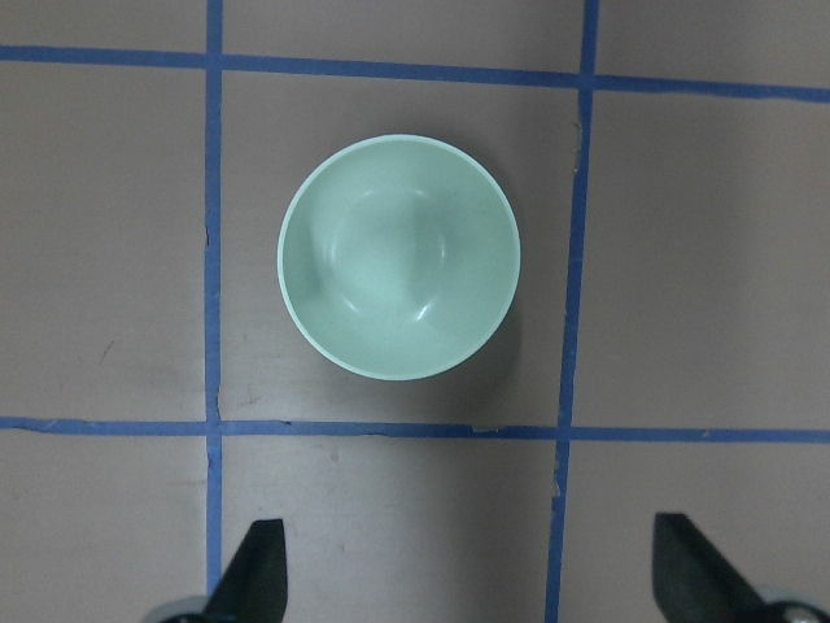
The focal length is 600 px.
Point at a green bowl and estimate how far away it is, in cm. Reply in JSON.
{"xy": [398, 256], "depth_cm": 39.4}
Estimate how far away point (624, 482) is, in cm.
43.1
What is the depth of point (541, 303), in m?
0.413
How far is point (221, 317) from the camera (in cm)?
40.2
